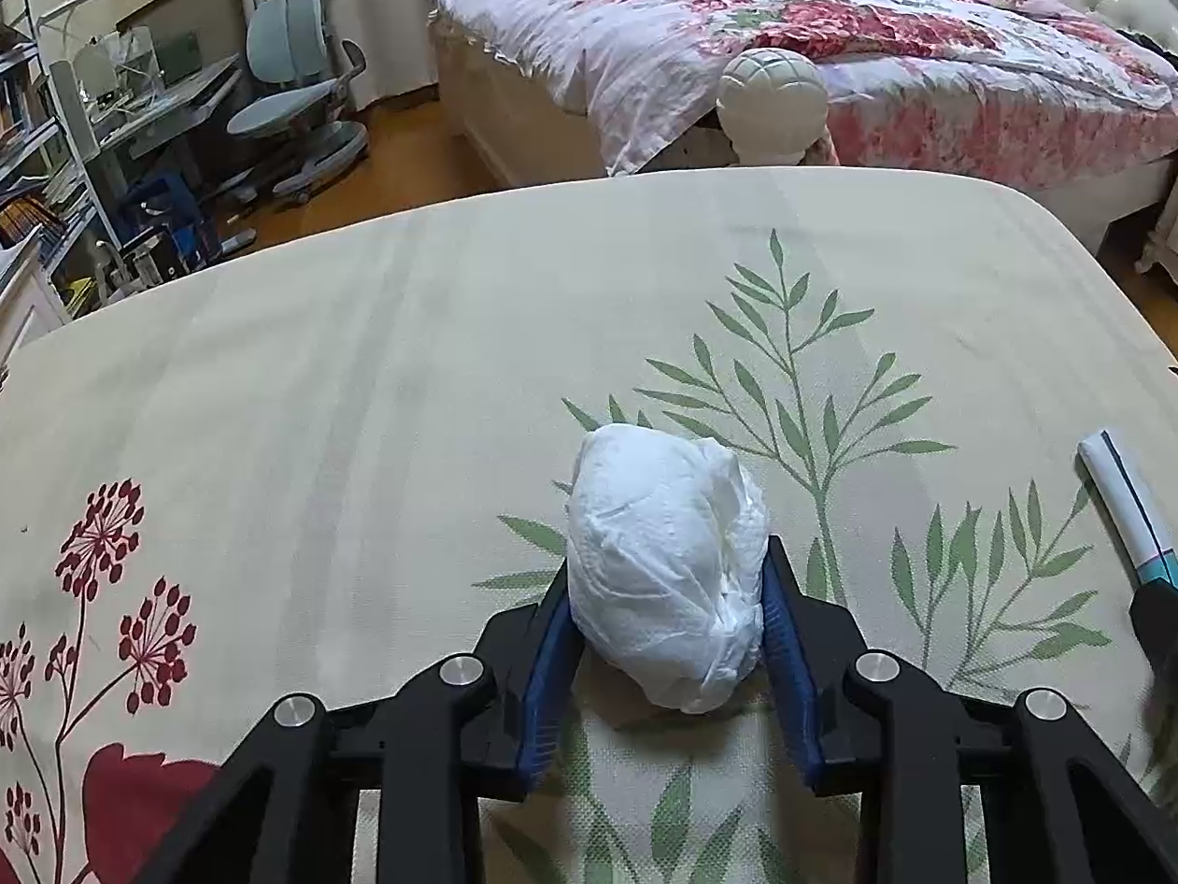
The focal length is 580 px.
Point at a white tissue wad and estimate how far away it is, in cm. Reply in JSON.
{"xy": [667, 523], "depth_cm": 9.2}
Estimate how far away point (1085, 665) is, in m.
0.107
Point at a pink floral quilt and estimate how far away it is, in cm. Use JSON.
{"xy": [947, 67], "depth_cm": 52.4}
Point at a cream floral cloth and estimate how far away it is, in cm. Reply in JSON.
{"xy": [289, 468], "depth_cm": 14.9}
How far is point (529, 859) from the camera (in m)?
0.086
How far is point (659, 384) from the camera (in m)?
0.167
